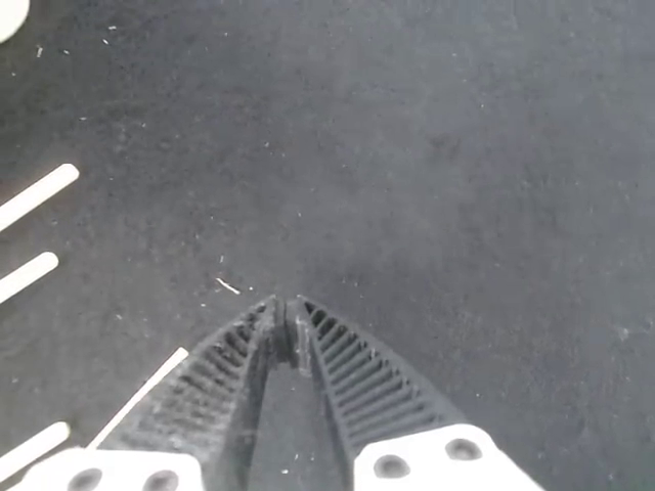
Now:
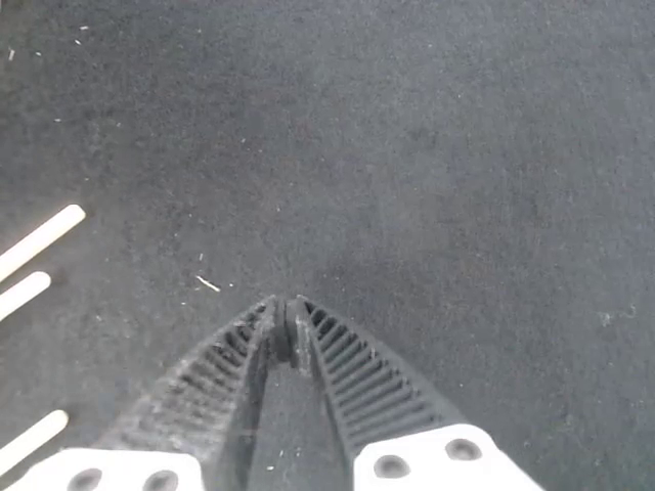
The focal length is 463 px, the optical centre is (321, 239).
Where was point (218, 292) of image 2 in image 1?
[238, 294]
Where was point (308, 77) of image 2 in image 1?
[332, 82]
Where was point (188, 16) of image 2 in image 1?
[215, 19]
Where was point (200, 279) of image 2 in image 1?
[220, 281]
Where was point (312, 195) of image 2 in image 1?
[333, 201]
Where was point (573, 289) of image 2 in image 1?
[592, 303]
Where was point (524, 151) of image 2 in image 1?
[546, 163]
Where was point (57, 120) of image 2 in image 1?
[83, 118]
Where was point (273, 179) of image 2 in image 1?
[295, 183]
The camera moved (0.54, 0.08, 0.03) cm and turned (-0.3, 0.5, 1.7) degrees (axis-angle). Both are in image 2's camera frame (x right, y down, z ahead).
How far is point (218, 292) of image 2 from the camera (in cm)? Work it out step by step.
Same point in image 1: (238, 294)
Lens distortion: small
Corrected for the turn = (238, 294) rotated by (0.3, -0.5, -1.7) degrees = (236, 294)
Disparity in x = 236 - 218 = 18 px
Pixels from centre = 236 - 321 = -85 px
Depth = (focal length * move right - pixels from centre * move ahead) / disparity = (463 * 0.54 - (-85) * 0.03) / 18 = (250.02 - (-2.55)) / 18 = 252.57 / 18 = 14.0 cm
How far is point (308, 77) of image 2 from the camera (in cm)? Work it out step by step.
Same point in image 1: (332, 82)
Lens distortion: small
Corrected for the turn = (332, 82) rotated by (0.3, -0.5, -1.7) degrees = (323, 79)
Disparity in x = 323 - 308 = 15 px
Pixels from centre = 323 - 321 = 2 px
Depth = (focal length * move right - pixels from centre * move ahead) / disparity = (463 * 0.54 - 2 * 0.03) / 15 = (250.02 - 0.06) / 15 = 249.96 / 15 = 16.7 cm
